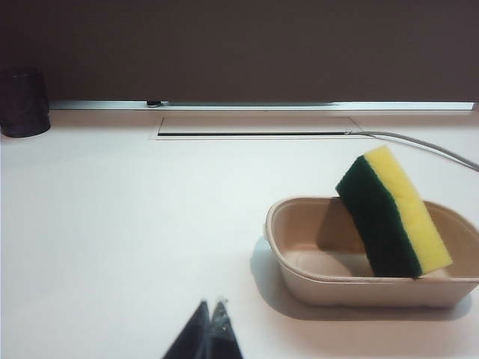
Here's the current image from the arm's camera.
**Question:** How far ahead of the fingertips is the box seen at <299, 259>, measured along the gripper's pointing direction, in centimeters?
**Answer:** The box seen at <299, 259> is 18.8 cm ahead.

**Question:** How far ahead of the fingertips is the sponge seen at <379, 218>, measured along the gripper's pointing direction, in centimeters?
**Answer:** The sponge seen at <379, 218> is 16.6 cm ahead.

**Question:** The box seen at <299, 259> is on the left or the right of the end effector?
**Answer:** The answer is right.

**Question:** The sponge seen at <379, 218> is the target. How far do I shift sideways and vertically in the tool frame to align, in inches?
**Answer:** Move the gripper 4.6 in to the right and 3.3 in down.

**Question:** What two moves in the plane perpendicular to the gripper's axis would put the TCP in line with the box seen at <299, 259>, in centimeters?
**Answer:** To line the gripper up with the box seen at <299, 259> in its own frame, it should move 5.9 cm to the right and 14.8 cm down.

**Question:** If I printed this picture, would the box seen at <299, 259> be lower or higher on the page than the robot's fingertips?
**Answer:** The box seen at <299, 259> is higher in the picture.

